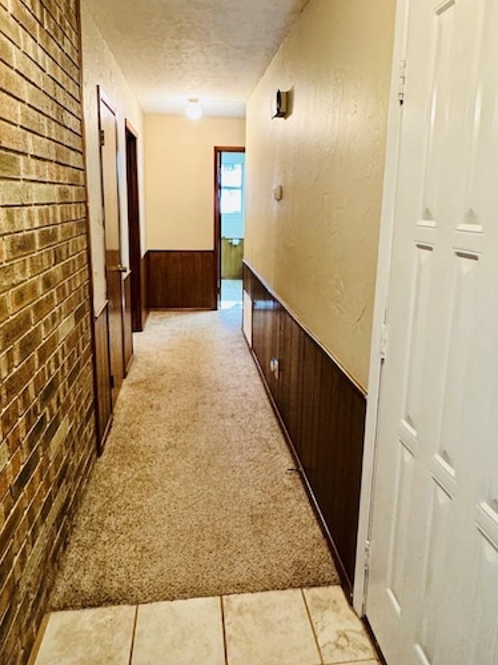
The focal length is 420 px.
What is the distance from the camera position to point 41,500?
1539 millimetres

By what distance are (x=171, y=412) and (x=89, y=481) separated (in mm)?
849

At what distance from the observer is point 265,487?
2320mm

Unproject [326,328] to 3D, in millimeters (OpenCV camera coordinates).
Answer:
(341, -36, 1844)

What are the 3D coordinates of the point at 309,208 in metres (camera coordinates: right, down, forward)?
(0.31, -0.65, 2.07)

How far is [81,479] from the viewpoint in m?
2.13

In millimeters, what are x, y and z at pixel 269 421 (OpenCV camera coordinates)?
(142, 583, 2973)

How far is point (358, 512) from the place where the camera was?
1.55 meters

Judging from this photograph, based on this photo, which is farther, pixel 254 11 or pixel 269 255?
pixel 269 255

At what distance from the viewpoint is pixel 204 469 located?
8.01 ft

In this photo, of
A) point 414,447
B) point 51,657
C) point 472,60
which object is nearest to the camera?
point 472,60

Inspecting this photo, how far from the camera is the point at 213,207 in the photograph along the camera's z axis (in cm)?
522

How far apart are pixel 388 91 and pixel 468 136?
435 mm

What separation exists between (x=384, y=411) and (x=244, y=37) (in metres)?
2.45

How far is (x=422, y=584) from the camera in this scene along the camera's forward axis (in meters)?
1.19

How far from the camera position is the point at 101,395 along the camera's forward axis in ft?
8.29

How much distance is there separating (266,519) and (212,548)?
1.00ft

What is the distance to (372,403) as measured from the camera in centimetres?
138

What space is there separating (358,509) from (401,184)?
111 centimetres

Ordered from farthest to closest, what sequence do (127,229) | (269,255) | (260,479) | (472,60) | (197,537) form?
(127,229) > (269,255) > (260,479) > (197,537) > (472,60)

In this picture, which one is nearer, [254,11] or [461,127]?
[461,127]

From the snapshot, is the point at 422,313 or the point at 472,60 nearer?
the point at 472,60

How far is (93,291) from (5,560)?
140cm
